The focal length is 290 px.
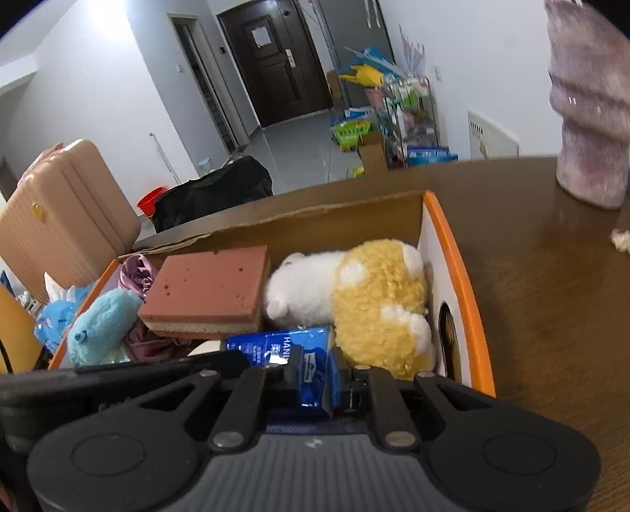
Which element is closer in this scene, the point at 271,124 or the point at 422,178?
the point at 422,178

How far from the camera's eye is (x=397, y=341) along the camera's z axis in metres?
0.142

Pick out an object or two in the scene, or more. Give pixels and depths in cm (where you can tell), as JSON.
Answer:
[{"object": "ribbed lilac vase", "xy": [591, 118]}, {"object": "table", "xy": [551, 295], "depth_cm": 17.6}, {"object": "pink sponge block", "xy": [209, 292], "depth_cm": 21.0}, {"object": "black bag", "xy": [213, 193], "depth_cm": 100.0}, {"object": "orange-rimmed cardboard box", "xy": [461, 284], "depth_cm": 12.9}, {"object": "tan suitcase", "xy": [67, 221], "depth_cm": 29.5}]

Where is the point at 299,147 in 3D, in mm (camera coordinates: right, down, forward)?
(-176, -1459, 2896)

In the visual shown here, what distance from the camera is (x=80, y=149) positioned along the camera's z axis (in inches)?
12.14

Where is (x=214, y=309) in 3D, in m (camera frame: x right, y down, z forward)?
(-0.072, 0.018, 0.199)

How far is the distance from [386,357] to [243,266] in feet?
0.436

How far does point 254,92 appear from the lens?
3697 mm

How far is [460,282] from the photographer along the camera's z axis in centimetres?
13.0

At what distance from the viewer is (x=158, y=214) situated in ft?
3.312

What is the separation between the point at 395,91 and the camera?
138.4 cm

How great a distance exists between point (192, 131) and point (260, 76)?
2007mm

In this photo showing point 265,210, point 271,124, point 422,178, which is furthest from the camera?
point 271,124

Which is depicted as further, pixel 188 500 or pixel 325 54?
pixel 325 54

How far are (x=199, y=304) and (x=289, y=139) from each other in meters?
3.529

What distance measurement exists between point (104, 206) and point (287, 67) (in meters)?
4.322

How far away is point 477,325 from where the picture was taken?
112 mm

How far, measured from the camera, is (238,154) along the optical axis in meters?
3.257
